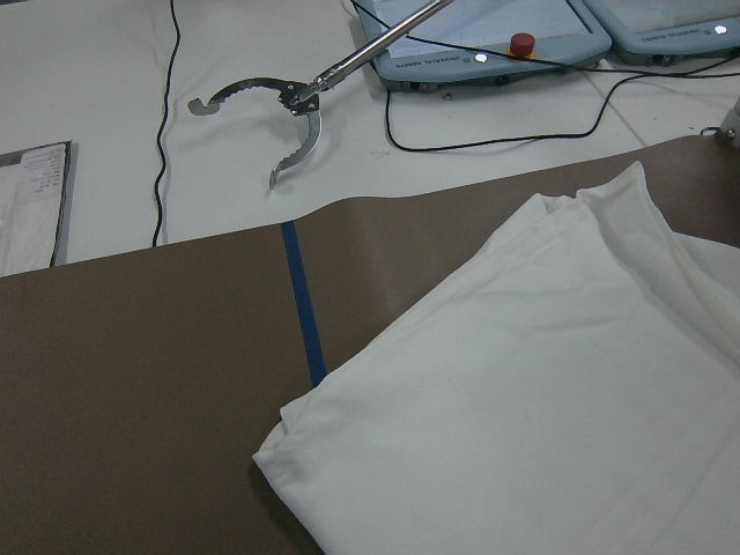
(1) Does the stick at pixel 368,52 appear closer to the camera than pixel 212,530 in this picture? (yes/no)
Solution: No.
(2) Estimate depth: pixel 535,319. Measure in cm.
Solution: 35.1 centimetres.
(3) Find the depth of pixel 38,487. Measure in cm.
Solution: 29.6 centimetres.
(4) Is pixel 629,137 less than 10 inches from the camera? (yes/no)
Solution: No.
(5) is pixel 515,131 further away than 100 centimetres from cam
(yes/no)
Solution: No.
